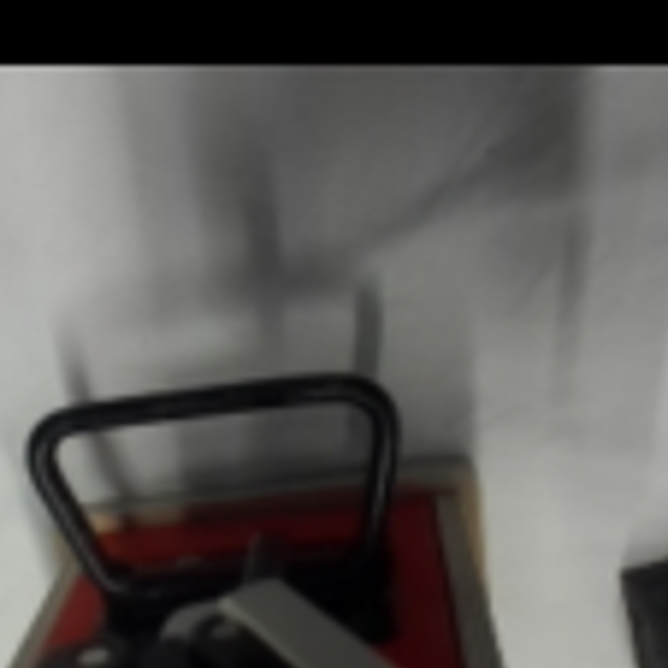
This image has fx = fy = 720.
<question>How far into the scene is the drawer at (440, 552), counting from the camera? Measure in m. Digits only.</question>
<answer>0.214</answer>
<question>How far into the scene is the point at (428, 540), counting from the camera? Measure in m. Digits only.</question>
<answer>0.219</answer>
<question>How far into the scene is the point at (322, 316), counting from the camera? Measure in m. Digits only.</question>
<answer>0.231</answer>
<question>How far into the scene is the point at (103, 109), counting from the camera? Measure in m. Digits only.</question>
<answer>0.211</answer>
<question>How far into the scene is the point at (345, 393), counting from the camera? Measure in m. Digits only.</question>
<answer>0.188</answer>
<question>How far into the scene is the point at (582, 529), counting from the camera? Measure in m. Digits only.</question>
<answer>0.260</answer>
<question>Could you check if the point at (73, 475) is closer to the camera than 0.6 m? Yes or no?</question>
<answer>Yes</answer>
